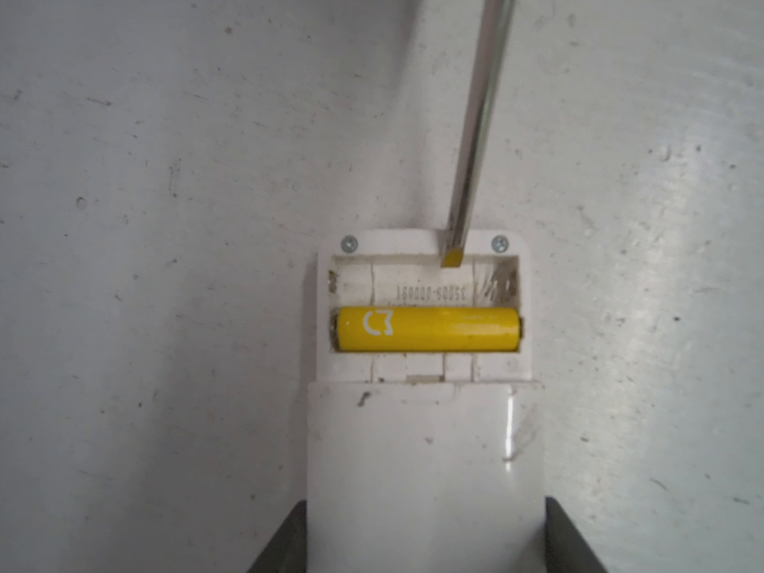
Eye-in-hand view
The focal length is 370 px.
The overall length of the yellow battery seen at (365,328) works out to 1.9 inches.
